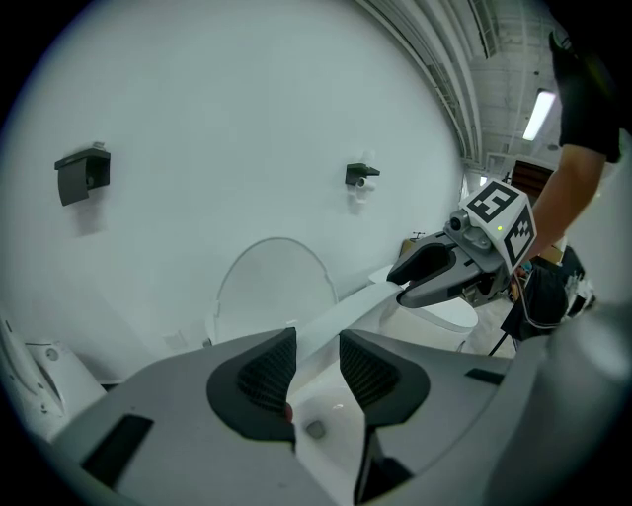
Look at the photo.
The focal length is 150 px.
Say whether the point at [356, 202] sits closer to the lens than the point at [185, 207] does.
Answer: No.
Say whether the point at [361, 183] sits closer to the lens than the point at [264, 158] does.
Answer: No.
Say whether the point at [326, 270] sits closer to the lens than the point at [355, 185] does.
Answer: Yes.
So how far away from us is the point at [326, 134] in this picture?
Answer: 561 mm.
Measure the point at [264, 158] to the point at [355, 185], straight line.
Answer: 479 mm.
Please determine how far apart the point at [326, 134] and the point at [326, 270] are.
Answer: 599 mm.
